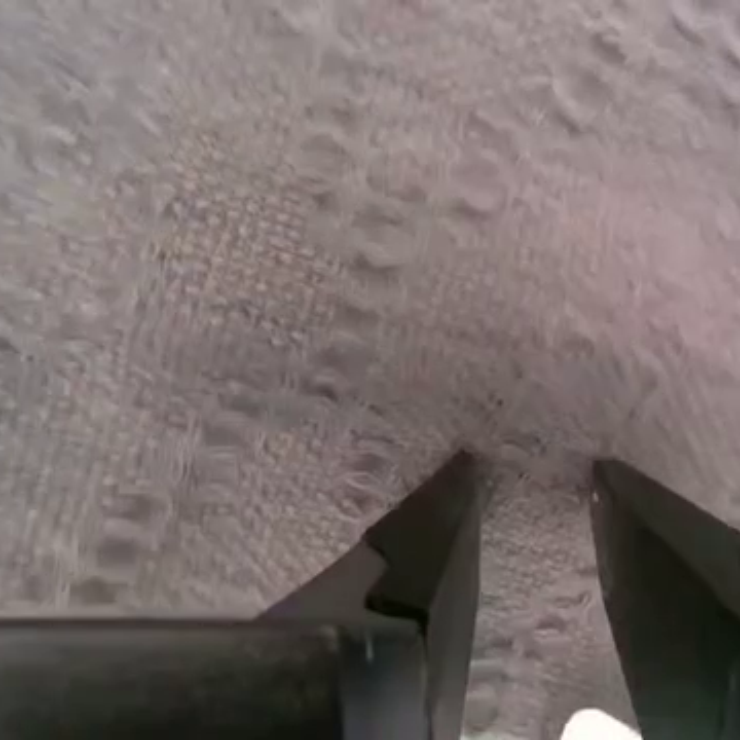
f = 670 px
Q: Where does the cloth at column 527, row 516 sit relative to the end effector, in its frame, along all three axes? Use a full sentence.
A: To land the fingertips on the cloth at column 527, row 516, translate the gripper 0.0 inches left, 0.2 inches down and 0.0 inches back.
